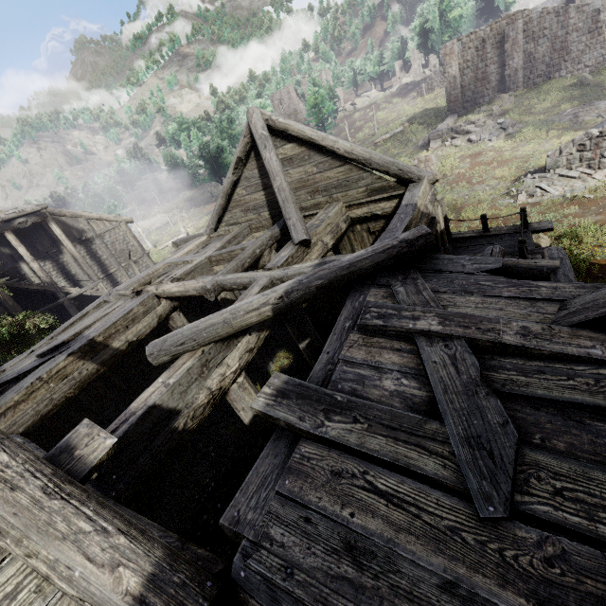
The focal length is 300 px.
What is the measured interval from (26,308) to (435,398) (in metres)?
25.8

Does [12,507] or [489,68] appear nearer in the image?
[12,507]

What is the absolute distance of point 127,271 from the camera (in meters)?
24.9

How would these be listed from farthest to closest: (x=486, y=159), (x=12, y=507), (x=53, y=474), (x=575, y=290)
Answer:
(x=486, y=159), (x=575, y=290), (x=53, y=474), (x=12, y=507)

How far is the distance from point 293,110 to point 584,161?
69.2 metres

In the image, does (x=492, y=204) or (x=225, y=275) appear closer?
(x=225, y=275)

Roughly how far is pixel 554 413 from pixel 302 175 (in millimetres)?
8910

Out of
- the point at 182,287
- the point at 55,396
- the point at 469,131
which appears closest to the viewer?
the point at 55,396

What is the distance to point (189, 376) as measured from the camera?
457 cm

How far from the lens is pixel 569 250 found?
10570 mm

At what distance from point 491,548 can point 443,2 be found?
69602 millimetres

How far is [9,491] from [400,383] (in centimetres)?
315

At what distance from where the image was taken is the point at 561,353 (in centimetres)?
285

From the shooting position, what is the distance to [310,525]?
7.21 feet

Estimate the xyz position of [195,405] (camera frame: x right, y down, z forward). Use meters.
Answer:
(-1.61, 1.54, 4.55)

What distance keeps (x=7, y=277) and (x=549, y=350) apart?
24.5 meters

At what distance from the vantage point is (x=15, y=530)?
1.94m

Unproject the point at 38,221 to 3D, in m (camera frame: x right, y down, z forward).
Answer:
(-16.40, -5.08, 18.78)

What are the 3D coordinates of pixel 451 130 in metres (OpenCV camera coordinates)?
(11.90, -13.87, 24.33)

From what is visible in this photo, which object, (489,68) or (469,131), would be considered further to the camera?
(489,68)

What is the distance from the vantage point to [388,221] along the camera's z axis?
9.34 metres

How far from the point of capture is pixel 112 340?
7.41m

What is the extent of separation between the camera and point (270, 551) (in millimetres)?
2119
